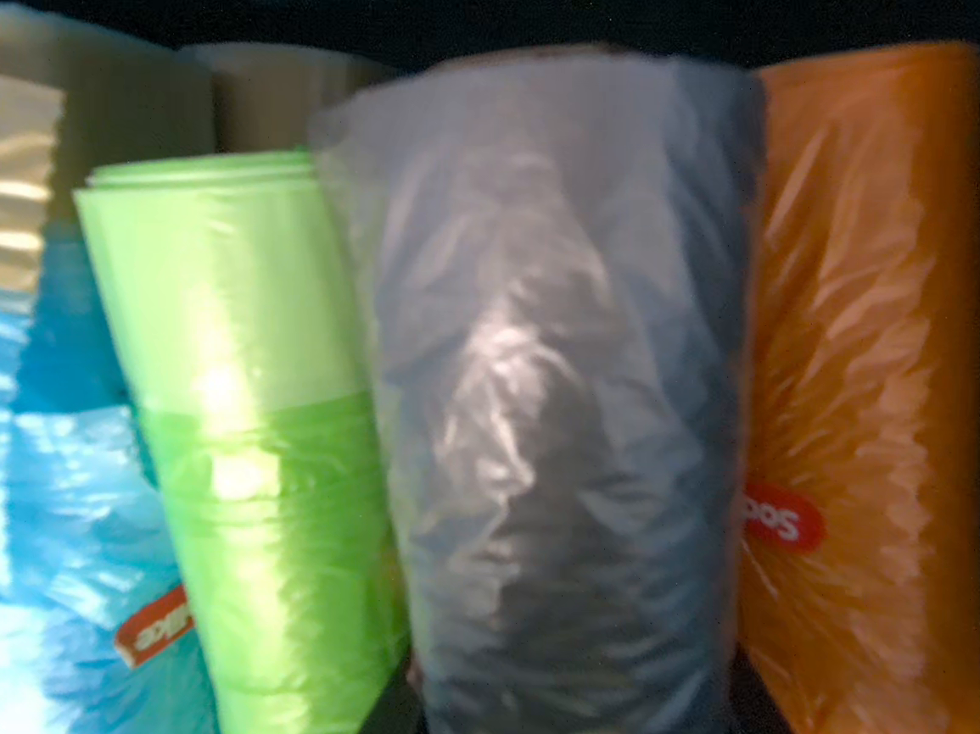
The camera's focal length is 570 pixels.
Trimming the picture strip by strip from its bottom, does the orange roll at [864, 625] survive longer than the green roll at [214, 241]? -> no
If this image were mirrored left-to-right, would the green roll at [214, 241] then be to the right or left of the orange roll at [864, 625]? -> right
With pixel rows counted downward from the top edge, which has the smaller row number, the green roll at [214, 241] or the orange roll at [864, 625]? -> the green roll
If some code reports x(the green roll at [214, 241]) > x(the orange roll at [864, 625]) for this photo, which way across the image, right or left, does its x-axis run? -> left
